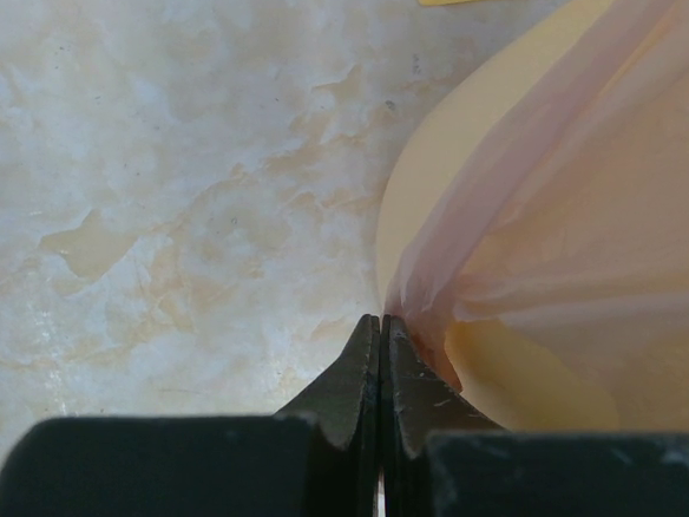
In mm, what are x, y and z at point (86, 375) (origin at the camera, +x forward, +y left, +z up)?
(259, 127, -58)

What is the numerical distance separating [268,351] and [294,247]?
57 millimetres

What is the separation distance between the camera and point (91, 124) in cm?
24.8

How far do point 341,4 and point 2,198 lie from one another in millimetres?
188

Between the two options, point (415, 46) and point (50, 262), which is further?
point (415, 46)

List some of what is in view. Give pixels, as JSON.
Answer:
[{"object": "trash bag", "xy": [640, 252]}, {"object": "trash bin", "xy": [427, 158]}]

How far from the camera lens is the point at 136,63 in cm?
24.9

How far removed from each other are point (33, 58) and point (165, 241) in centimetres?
10.0

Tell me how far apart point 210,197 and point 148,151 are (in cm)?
3.6

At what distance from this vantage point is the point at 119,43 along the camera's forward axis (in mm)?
247

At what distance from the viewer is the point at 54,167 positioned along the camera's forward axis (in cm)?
24.7

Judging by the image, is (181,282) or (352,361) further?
(181,282)

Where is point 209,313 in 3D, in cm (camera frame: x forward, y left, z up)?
(26.7, 6.9, -2.8)

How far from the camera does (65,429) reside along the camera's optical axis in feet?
0.114

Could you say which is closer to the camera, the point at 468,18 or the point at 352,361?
the point at 352,361

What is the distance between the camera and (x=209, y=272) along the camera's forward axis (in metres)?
0.265

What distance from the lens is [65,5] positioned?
0.791ft

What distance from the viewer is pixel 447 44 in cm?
27.5
